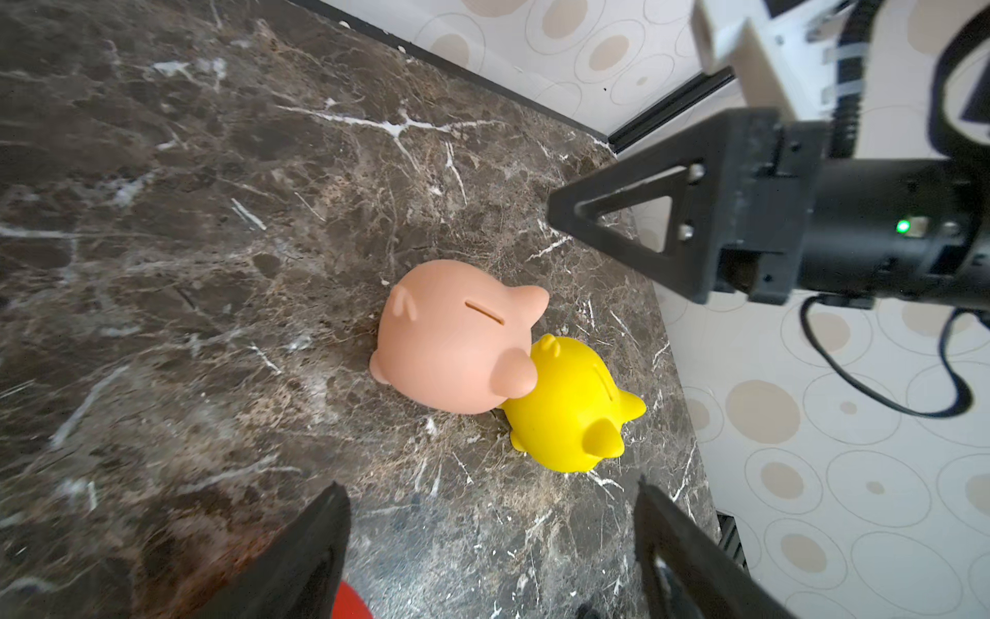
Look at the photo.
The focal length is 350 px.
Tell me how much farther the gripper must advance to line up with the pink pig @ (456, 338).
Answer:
12.4 cm
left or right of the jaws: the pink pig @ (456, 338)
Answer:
Left
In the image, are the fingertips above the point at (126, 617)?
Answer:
Yes
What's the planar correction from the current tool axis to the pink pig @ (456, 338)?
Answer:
Left 2.1 cm, then down 2.5 cm
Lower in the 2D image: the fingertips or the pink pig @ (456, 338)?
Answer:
The fingertips
